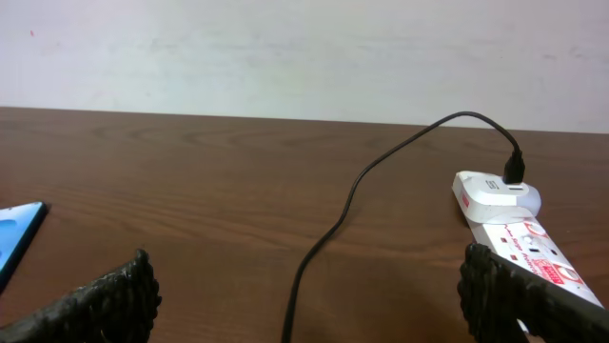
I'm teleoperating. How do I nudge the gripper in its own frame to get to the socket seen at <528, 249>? 0.209 metres right, 0.112 metres down, 0.156 metres forward.
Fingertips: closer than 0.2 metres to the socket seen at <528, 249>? No.
